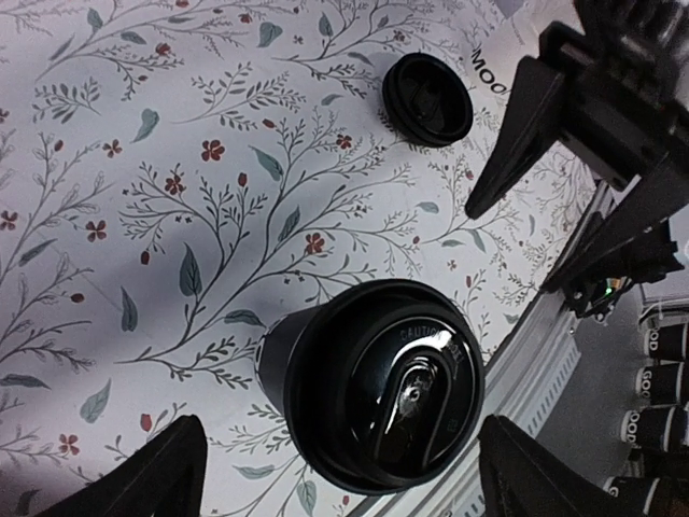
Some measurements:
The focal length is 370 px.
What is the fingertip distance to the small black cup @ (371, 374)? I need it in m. 0.028m
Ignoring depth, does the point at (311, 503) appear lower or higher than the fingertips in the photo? lower
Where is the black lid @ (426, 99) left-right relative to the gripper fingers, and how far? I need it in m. 0.077m right
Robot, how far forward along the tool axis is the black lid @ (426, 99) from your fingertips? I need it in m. 0.283m
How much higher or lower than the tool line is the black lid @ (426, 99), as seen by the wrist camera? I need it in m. 0.080m up
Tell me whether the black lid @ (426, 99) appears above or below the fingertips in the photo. above
